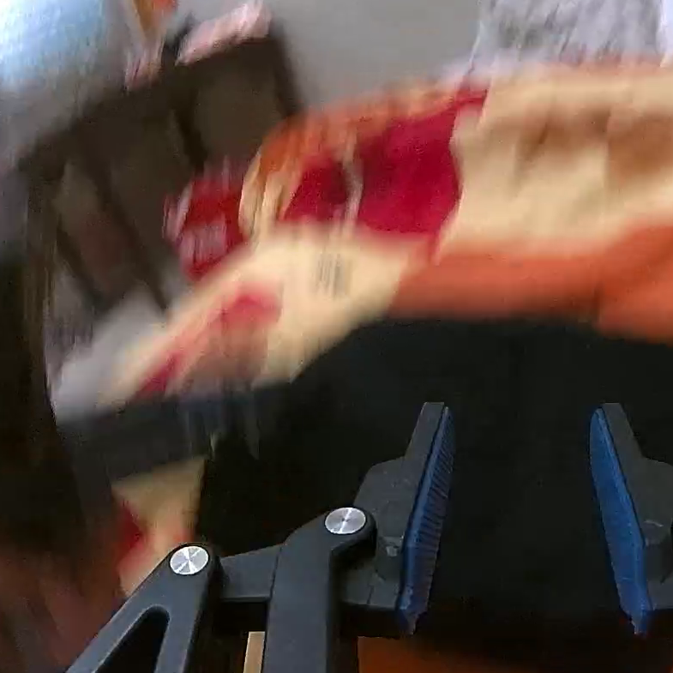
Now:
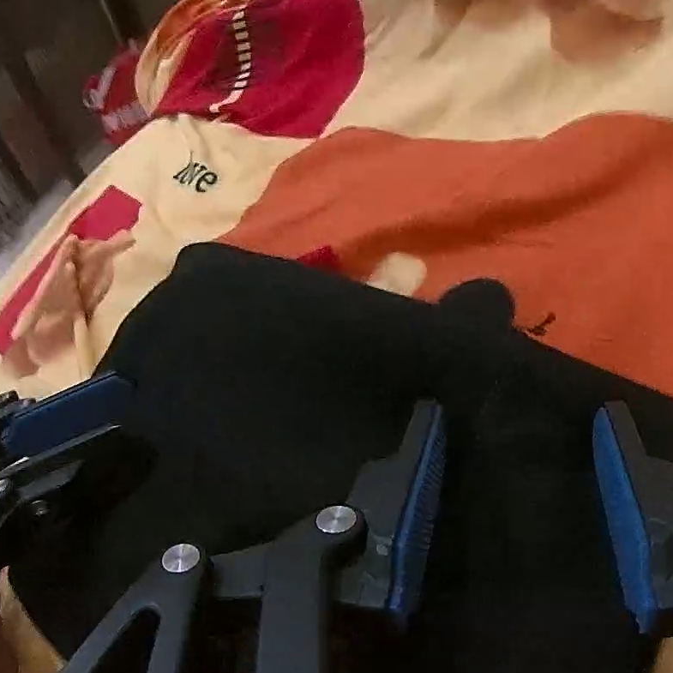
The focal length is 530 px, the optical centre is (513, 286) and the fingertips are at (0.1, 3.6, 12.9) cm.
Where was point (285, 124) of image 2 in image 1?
[401, 245]
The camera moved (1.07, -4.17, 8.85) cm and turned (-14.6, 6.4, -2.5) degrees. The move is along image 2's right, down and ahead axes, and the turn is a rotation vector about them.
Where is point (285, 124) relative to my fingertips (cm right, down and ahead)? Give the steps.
Same point in image 1: (401, 245)
Lens distortion: too large to triangulate
Depth by eye ≈ 30.6 cm
Right of the camera ≈ -14.6 cm
Down from the camera ≈ -10.3 cm
From the fingertips = (right, down, depth) - fingertips = (-14.6, -10.3, 30.6) - (0.1, 3.6, 12.9) = (-14.7, -13.9, 17.7) cm
Is that point where the fingertips would close? no
